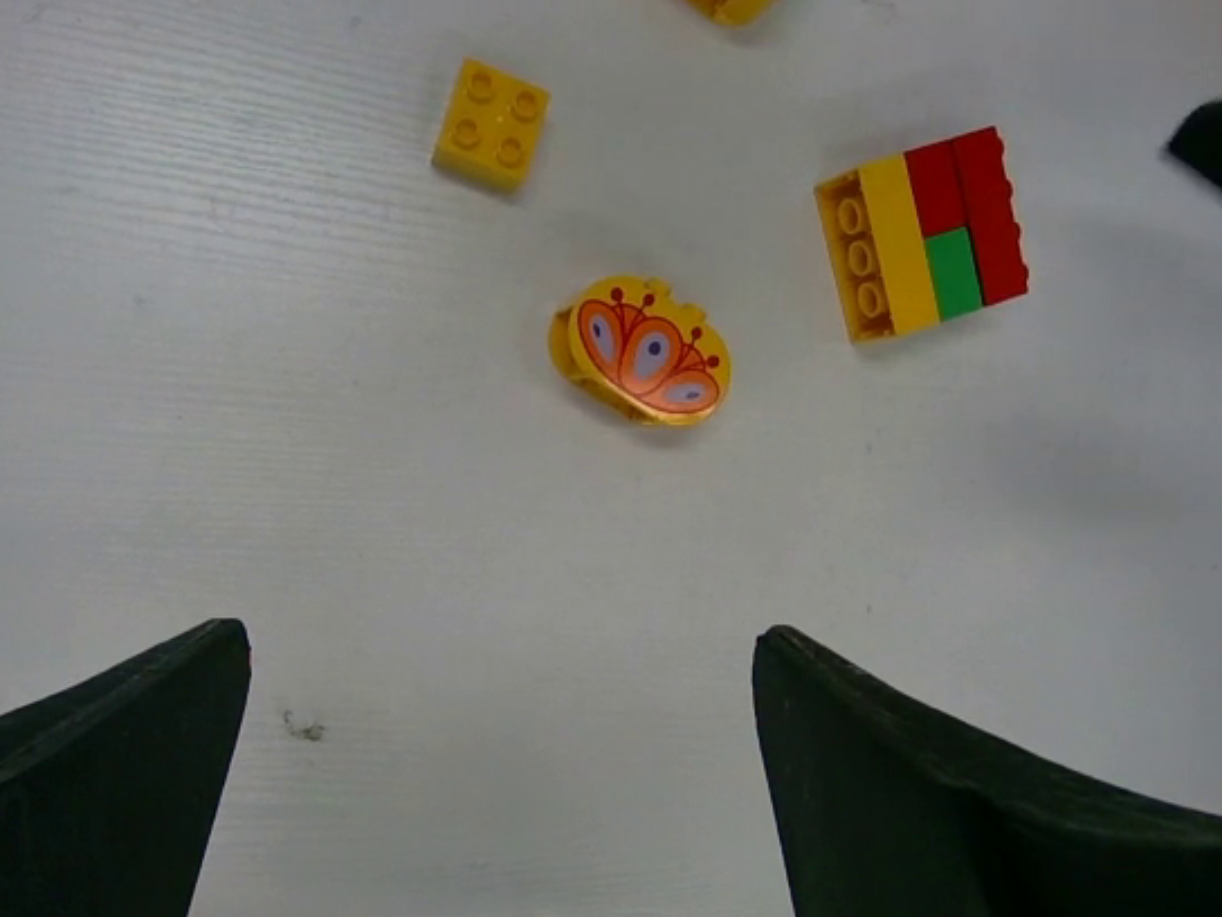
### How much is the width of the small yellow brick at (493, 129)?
approximately 3.2 cm

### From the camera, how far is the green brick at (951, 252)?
approximately 32.2 cm

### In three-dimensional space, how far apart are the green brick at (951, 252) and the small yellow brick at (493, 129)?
approximately 17.4 cm

